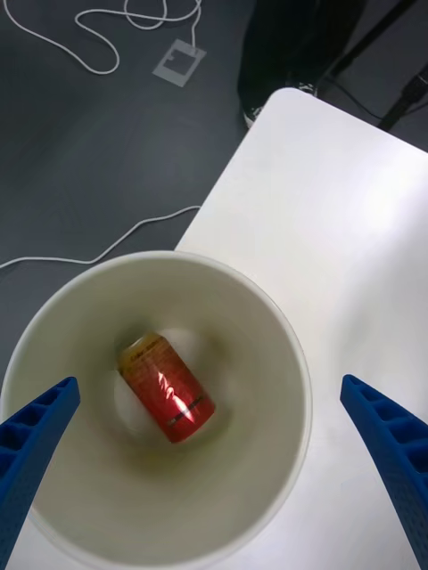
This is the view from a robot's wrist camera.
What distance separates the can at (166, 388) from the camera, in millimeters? It's roughly 375 millimeters from the lens.
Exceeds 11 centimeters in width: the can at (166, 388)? nope
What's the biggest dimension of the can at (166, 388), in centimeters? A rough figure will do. It's about 12 centimeters long.
